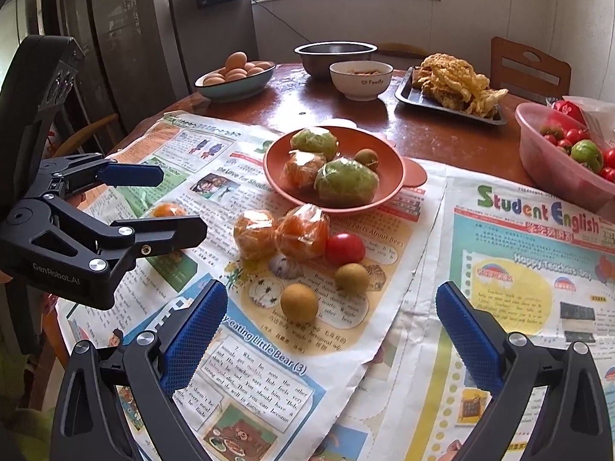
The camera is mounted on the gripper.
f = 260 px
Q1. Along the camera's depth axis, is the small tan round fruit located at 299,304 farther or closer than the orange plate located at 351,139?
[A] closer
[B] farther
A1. [A] closer

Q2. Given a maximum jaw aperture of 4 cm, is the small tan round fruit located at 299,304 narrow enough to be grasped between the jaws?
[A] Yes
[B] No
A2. [A] Yes

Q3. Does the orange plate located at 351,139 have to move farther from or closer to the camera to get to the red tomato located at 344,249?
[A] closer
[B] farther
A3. [A] closer

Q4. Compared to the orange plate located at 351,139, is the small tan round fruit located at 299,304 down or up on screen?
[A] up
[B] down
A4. [B] down

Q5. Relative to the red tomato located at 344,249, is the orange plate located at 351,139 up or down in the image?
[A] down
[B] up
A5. [B] up

